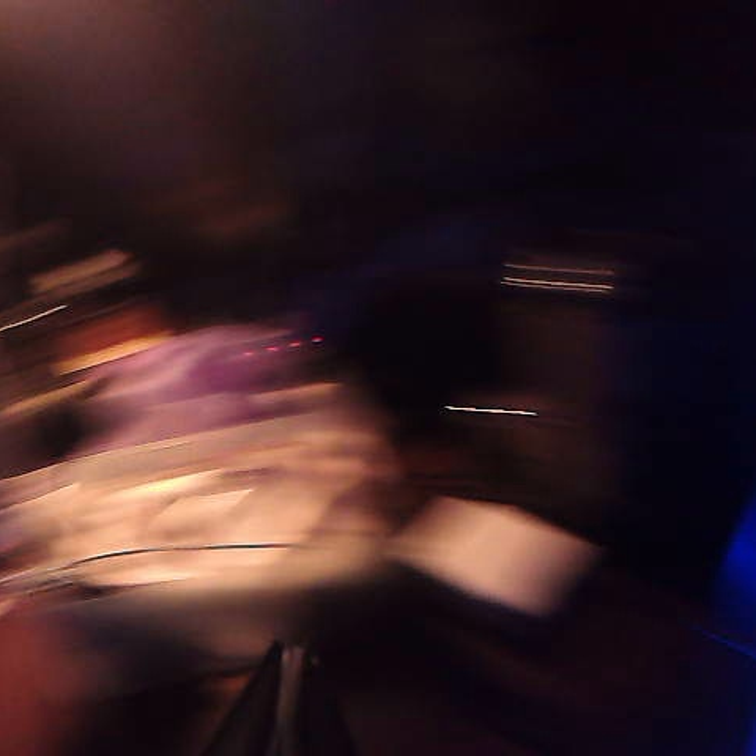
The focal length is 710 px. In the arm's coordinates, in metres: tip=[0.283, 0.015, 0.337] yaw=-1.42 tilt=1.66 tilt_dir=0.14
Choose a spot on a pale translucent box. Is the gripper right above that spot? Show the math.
Pale translucent box: pixel (194, 490)
Where the gripper would land: below the picture
Gap right in the picture ~ -0.133 m
Gap up in the picture ~ 0.349 m
Picture right, in the arm's axes = (cos(yaw), sin(yaw)) = (cos(-1.42), sin(-1.42)) = (0.150, -0.989)
Picture up, in the arm's axes = (-sin(yaw), cos(yaw)) = (0.989, 0.150)
Move = gap right * picture right + gap up * picture up = -0.133 * (0.150, -0.989) + 0.349 * (0.989, 0.150) = (0.325, 0.184) m
Goal = tip + move = (0.283, 0.015) + (0.325, 0.184) = (0.608, 0.199) m
Length of the move = sqrt(0.325**2 + 0.184**2) = 0.373 m
Lined up (within 0.02 m)? 0.373 >= 0.02, so no
